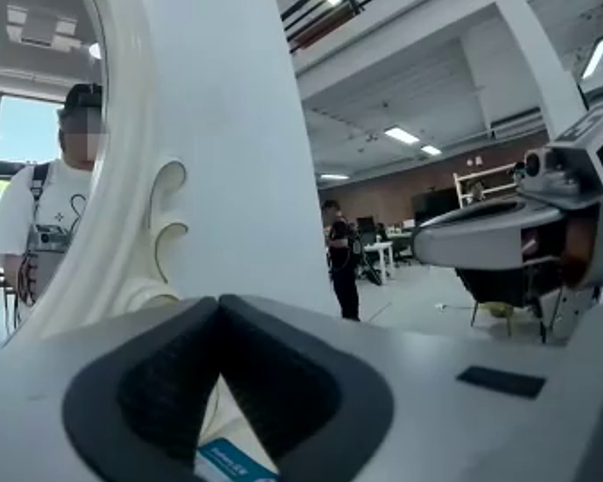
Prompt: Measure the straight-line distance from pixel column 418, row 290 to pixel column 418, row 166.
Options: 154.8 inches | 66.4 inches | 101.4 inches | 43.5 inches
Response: 101.4 inches

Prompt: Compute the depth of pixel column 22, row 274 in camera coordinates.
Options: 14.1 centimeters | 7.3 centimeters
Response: 14.1 centimeters

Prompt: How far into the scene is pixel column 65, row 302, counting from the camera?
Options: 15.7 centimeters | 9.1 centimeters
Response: 15.7 centimeters

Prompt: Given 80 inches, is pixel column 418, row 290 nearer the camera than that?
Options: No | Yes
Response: No

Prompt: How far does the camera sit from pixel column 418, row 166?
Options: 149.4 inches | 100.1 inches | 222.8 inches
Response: 222.8 inches

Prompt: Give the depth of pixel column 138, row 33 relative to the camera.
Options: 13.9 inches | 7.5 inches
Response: 7.5 inches

